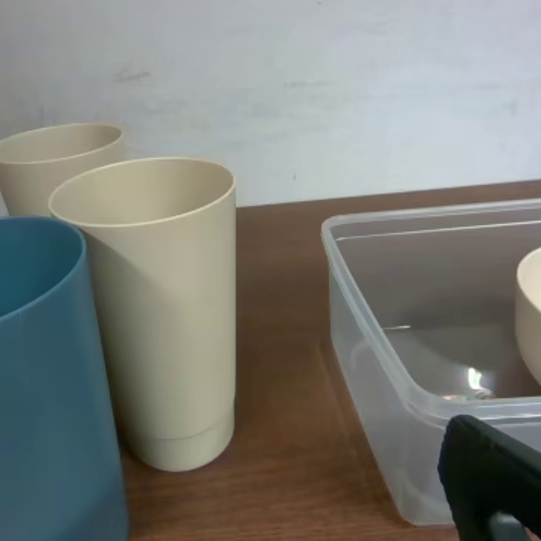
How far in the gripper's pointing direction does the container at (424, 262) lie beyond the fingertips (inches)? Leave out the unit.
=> 10.2
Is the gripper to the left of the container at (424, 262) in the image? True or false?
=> True.
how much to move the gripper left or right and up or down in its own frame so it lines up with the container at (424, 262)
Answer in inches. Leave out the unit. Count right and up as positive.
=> 6.2, -3.2
